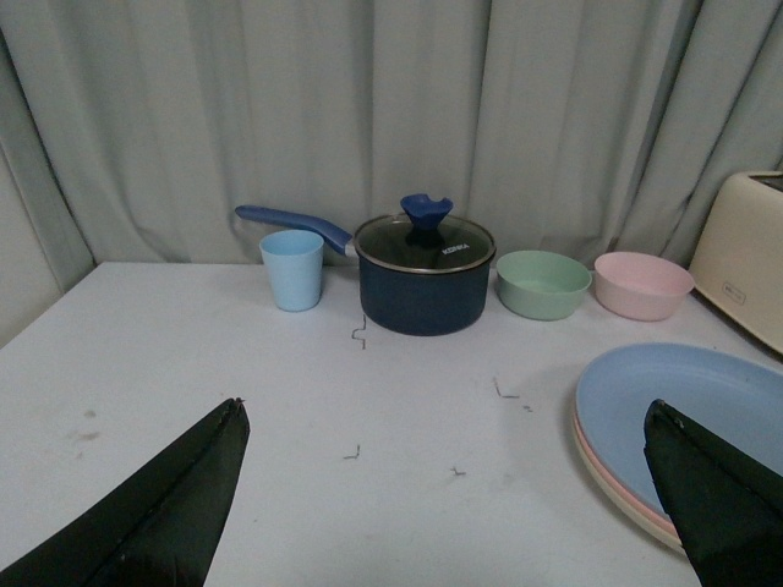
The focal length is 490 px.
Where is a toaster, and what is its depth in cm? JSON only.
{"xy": [738, 257], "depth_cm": 58.5}
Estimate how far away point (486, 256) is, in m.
0.553
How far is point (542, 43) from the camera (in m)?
0.524
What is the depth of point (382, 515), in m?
0.369
